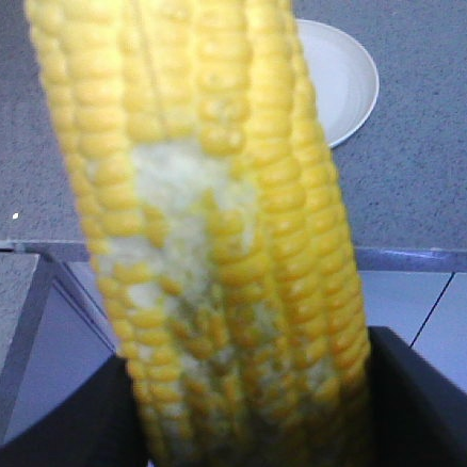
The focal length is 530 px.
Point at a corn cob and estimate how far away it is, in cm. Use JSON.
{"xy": [202, 171], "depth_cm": 8.9}
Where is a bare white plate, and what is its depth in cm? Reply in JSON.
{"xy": [344, 74], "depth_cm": 57.0}
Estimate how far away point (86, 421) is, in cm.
8.6
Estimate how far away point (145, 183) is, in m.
0.090
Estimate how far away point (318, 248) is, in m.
0.098
